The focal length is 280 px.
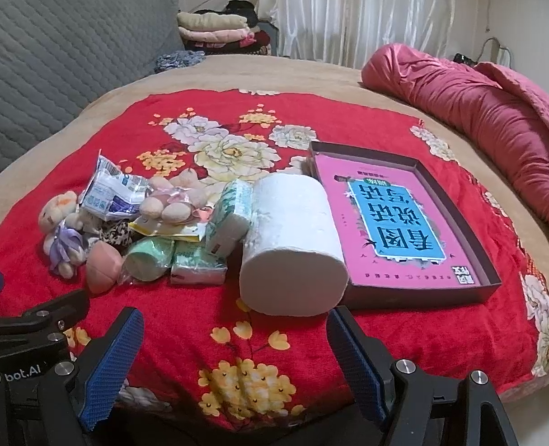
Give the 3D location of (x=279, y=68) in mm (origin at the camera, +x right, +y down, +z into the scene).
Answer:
(46, -771, 1245)

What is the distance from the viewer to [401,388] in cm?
6.9

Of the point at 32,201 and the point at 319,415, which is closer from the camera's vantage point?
the point at 319,415

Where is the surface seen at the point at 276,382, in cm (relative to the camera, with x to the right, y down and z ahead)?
(0.5, 13.1, 20.4)

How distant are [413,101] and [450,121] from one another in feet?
0.636

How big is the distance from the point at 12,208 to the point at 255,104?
0.608 meters

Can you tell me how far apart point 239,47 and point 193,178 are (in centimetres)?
183.4

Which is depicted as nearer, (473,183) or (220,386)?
(220,386)

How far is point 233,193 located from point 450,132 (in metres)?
0.942

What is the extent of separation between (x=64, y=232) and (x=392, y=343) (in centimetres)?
33.9

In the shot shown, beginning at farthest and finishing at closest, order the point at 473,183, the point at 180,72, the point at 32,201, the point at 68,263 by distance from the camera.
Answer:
the point at 180,72
the point at 473,183
the point at 32,201
the point at 68,263

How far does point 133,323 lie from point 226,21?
81.91 inches

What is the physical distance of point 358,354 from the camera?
0.086m

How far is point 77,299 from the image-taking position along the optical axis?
0.405ft

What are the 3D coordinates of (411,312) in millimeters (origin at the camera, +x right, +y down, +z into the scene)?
(140, 87, 245)

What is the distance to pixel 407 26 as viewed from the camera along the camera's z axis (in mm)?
2182

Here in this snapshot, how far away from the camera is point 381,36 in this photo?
7.480 feet

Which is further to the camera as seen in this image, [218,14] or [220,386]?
[218,14]

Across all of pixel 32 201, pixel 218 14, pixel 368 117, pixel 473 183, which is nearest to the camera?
pixel 32 201

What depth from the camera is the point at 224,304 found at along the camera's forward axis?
24.1 centimetres

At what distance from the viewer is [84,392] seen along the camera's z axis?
54 mm

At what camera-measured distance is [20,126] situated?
18.03 inches

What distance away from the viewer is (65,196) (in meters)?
0.251
